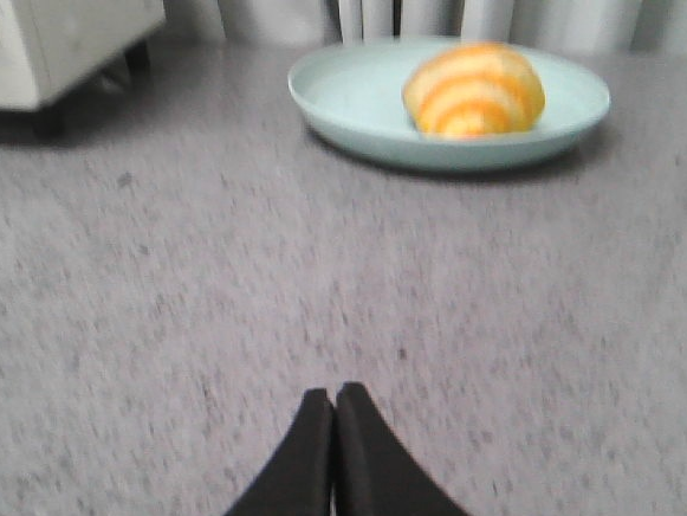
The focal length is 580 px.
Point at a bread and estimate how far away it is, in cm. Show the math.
Position in the image: (477, 89)
Edges: (402, 97), (540, 82)
Apparent size = sqrt((540 - 402)^2 + (97 - 82)^2) = 139 px
Real size: about 8.1 cm
Depth = focal length * real size / apparent size = 580 * 8.1 / 139 = 33.8 cm
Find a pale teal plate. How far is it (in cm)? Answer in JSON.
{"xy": [345, 88], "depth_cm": 43.2}
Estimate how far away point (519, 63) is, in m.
0.338
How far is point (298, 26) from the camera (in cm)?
55.9
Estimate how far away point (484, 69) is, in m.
0.331
